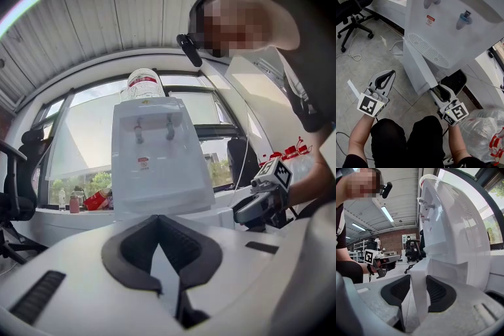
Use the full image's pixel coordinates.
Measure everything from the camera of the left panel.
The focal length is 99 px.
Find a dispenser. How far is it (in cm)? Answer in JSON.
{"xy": [157, 157], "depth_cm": 31.6}
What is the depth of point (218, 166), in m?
1.04
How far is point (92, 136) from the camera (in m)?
1.05
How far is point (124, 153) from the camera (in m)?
0.31
